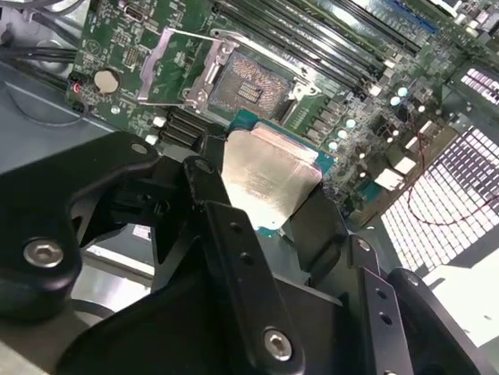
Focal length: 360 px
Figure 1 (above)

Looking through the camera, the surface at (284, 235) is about 34.6 cm away.
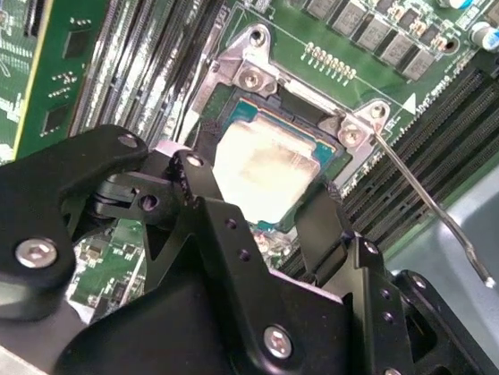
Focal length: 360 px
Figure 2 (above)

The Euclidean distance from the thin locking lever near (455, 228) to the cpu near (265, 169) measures 7.2 cm.
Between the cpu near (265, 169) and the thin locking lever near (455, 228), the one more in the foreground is the thin locking lever.
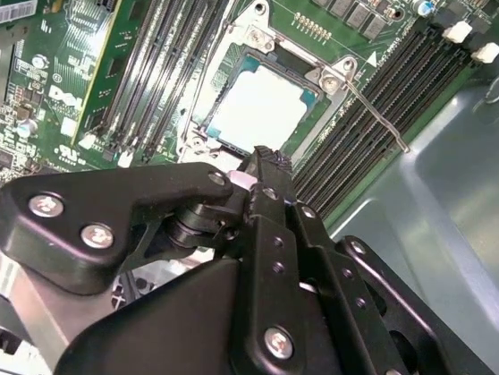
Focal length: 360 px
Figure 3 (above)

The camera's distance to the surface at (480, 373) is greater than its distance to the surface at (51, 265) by 2.4 cm.
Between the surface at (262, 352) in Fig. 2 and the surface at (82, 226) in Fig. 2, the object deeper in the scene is the surface at (82, 226) in Fig. 2.
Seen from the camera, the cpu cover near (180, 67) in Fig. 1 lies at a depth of 30.0 cm.
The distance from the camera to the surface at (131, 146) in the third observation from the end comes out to 10.0 cm.
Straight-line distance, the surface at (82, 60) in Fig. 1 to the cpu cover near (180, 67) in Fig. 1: 8.3 cm.
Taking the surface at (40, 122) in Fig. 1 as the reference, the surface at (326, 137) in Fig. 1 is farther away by 5.4 cm.
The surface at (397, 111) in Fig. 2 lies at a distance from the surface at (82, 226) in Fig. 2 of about 12.2 cm.
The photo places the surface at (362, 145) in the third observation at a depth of 21.7 cm.
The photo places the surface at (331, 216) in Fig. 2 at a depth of 13.3 cm.
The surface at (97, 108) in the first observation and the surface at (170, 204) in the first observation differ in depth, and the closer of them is the surface at (170, 204) in the first observation.
